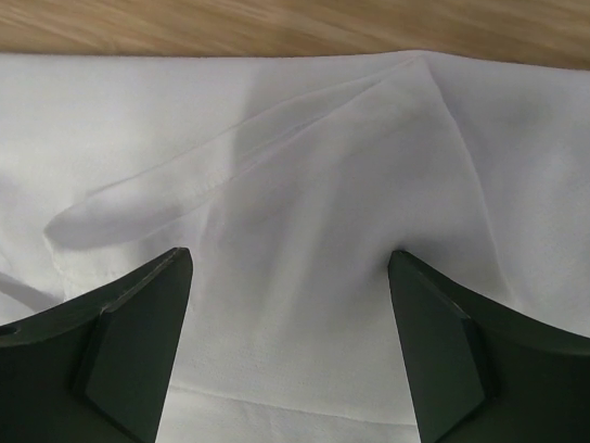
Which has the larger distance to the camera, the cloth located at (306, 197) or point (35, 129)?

point (35, 129)

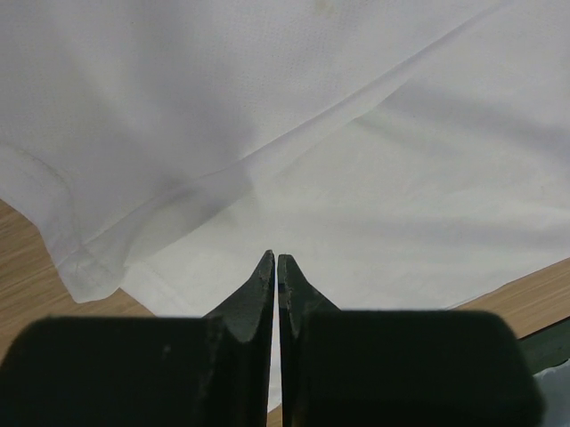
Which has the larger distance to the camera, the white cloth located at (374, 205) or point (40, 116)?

white cloth located at (374, 205)

